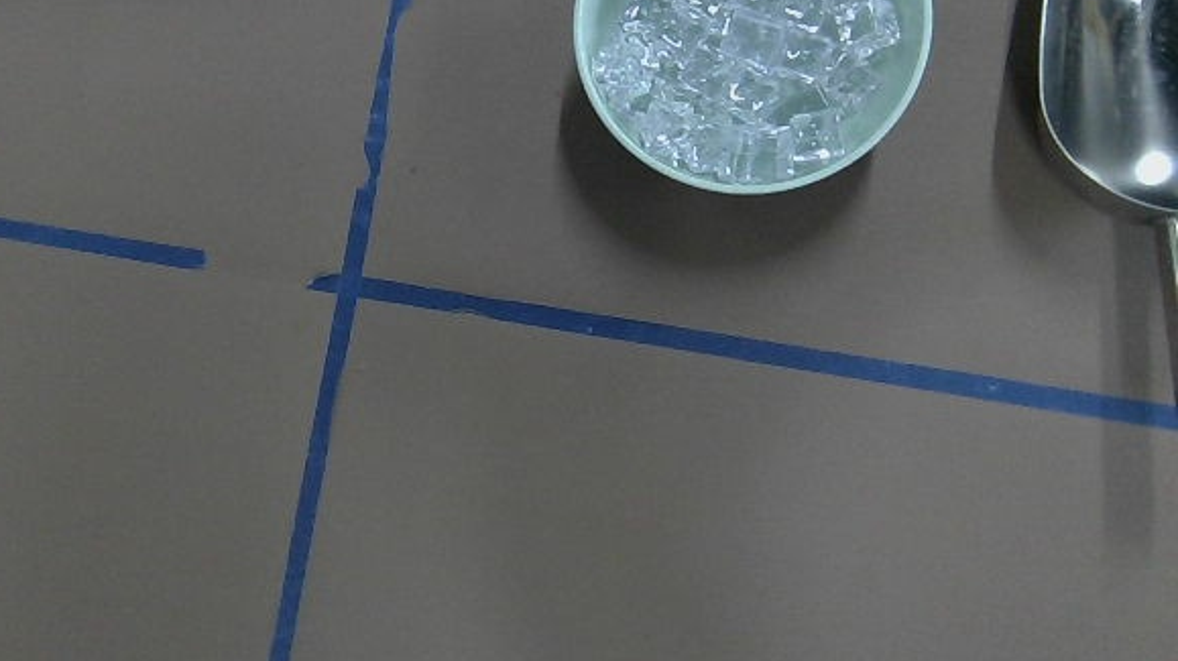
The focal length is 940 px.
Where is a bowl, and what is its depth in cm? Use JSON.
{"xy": [586, 27], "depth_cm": 37.8}
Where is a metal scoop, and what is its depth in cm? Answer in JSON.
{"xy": [1109, 57], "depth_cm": 37.4}
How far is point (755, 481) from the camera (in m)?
0.401
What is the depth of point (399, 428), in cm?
42.5
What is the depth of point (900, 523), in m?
0.392
